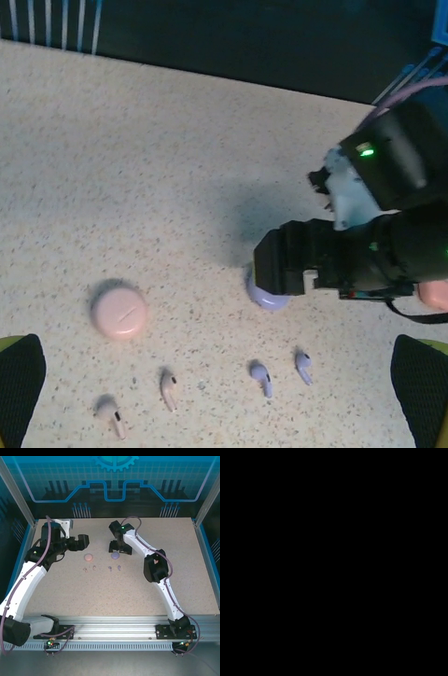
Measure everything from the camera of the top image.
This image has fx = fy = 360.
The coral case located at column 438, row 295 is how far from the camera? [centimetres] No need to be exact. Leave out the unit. 50
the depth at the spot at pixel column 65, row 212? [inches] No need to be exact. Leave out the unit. 14
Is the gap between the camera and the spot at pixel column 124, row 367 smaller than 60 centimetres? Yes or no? yes
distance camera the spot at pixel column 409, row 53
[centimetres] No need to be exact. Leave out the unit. 59
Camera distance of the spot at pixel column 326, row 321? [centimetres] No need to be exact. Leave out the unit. 43
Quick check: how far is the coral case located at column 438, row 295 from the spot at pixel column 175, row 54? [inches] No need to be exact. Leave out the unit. 19
